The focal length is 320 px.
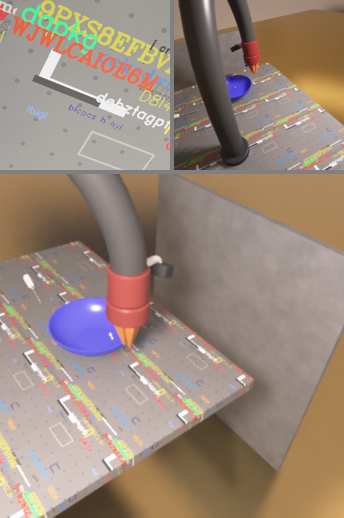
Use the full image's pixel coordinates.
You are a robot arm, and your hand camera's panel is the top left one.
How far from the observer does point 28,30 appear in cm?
17.7

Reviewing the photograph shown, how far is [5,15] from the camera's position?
6.74 inches

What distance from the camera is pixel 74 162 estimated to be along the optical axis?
8.83 inches

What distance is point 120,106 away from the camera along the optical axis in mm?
207

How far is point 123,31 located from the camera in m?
0.183

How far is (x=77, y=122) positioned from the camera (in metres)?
0.209

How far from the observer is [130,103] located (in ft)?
0.676
